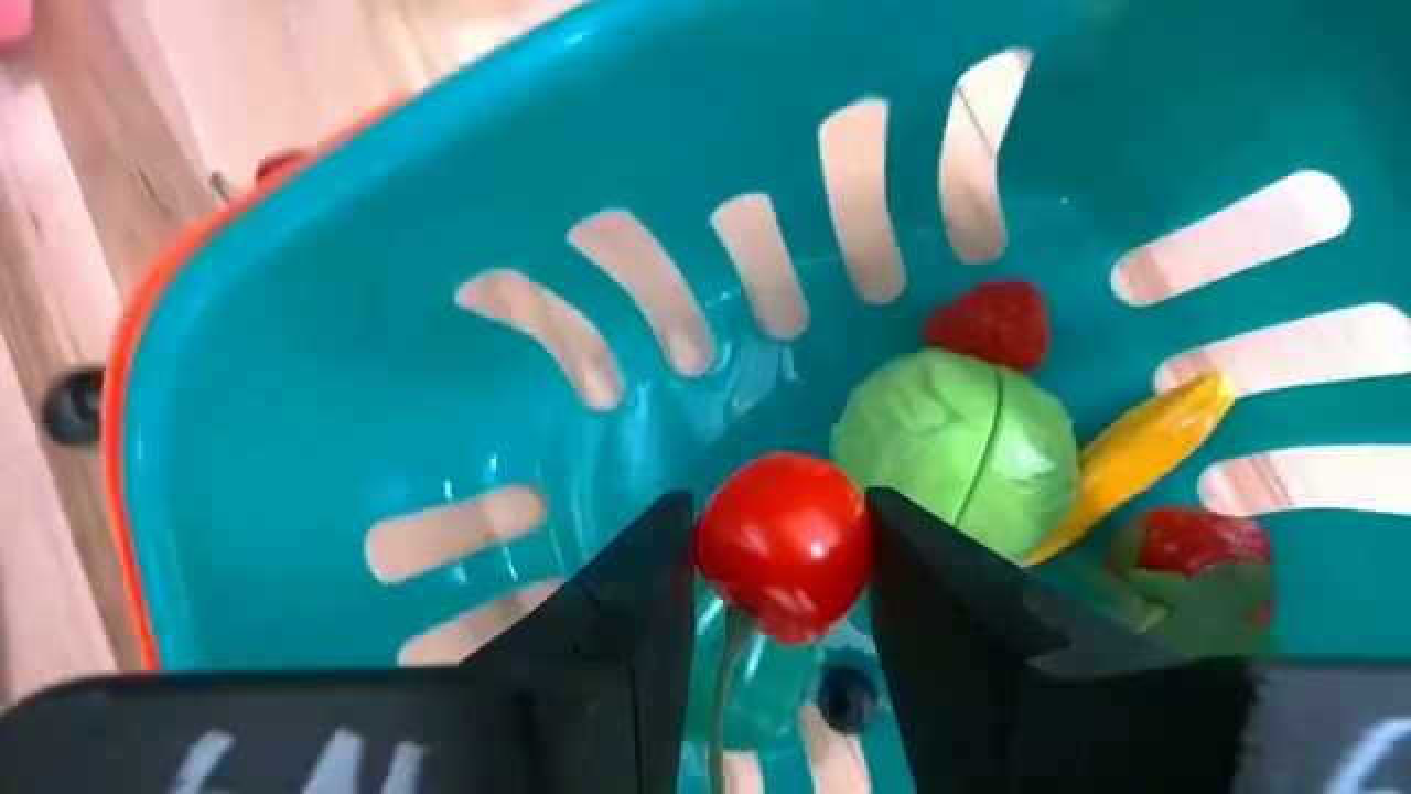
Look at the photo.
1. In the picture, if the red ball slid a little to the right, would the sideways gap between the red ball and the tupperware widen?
yes
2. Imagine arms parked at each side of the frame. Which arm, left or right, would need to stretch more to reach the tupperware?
right
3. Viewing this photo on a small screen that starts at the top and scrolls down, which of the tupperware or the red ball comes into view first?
the tupperware
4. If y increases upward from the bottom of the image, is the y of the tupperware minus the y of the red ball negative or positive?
positive
